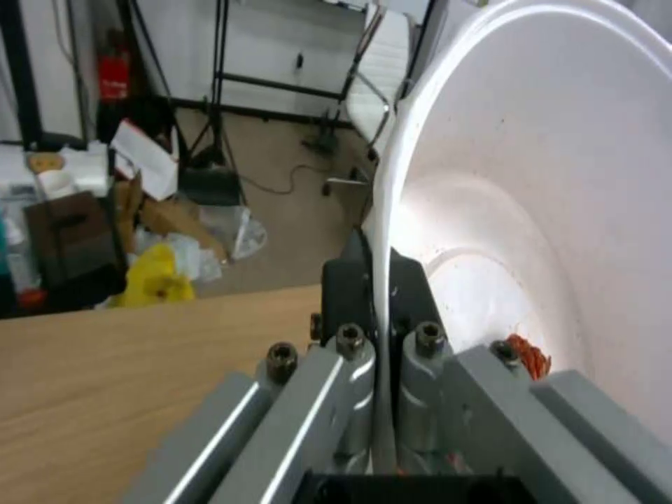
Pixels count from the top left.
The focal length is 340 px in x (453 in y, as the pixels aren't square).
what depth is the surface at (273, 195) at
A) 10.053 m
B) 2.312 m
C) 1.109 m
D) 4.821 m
B) 2.312 m
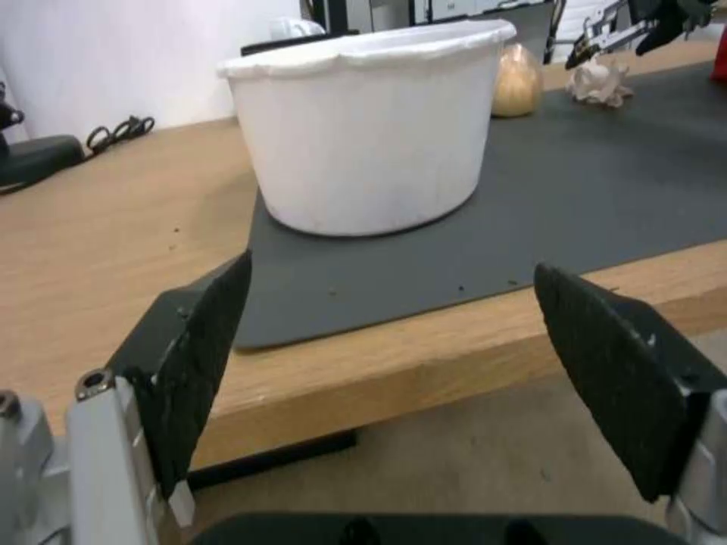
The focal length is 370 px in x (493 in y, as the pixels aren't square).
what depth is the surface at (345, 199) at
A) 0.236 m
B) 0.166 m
A) 0.236 m
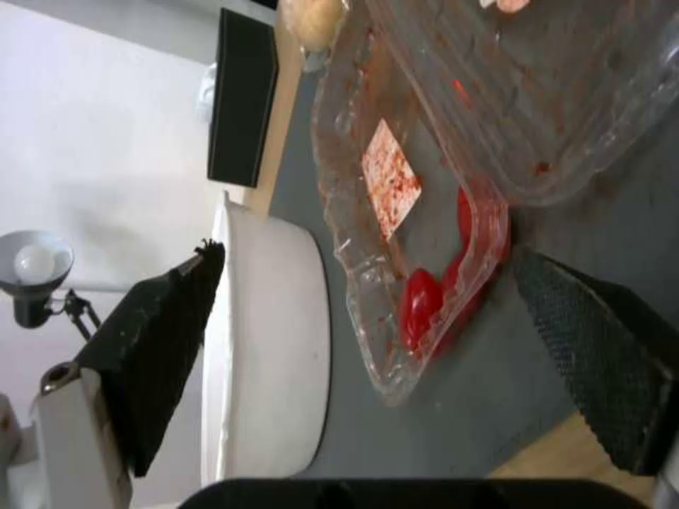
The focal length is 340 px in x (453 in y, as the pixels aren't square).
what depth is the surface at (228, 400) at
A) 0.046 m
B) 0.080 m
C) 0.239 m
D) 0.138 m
C) 0.239 m
